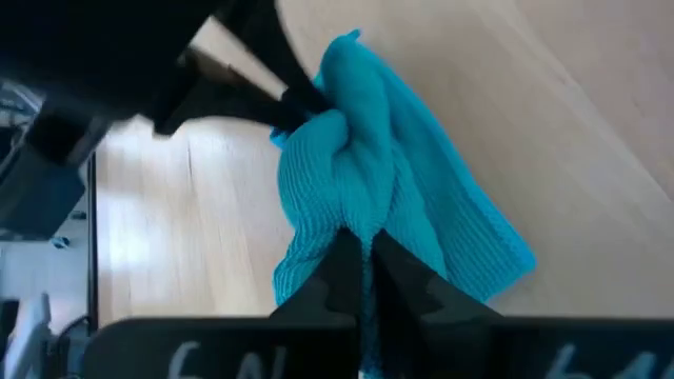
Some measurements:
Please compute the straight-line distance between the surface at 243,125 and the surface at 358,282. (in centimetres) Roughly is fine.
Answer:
19 centimetres.
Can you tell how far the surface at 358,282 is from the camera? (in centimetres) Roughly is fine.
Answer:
7 centimetres.
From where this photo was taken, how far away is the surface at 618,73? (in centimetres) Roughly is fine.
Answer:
10 centimetres.
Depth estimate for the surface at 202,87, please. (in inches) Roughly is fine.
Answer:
5 inches.
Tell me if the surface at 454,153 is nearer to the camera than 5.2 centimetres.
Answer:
No.
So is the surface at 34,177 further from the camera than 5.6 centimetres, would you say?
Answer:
Yes.
